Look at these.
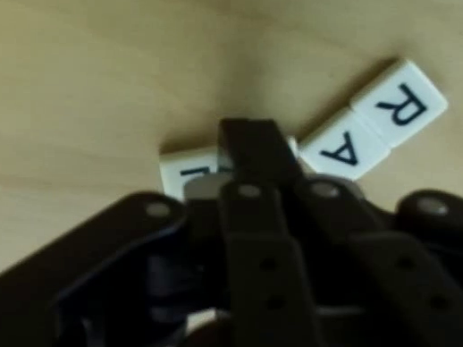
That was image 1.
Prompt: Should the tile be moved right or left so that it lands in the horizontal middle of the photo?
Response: left

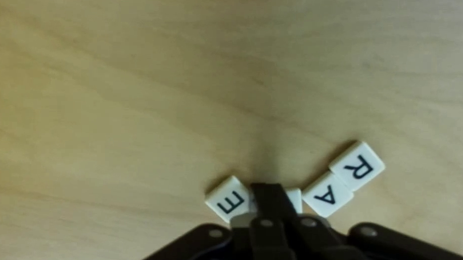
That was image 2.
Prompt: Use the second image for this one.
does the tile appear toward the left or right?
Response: right

